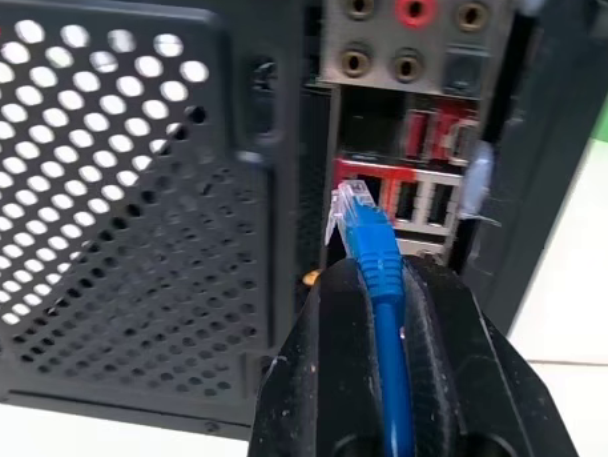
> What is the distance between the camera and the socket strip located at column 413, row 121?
0.130 meters.
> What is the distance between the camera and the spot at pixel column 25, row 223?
0.162 meters.
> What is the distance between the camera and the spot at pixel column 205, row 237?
0.157 meters.
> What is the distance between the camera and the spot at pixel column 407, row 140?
0.133 meters.
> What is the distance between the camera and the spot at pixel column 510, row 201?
0.139 meters.
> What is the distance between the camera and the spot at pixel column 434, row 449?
0.063 meters.
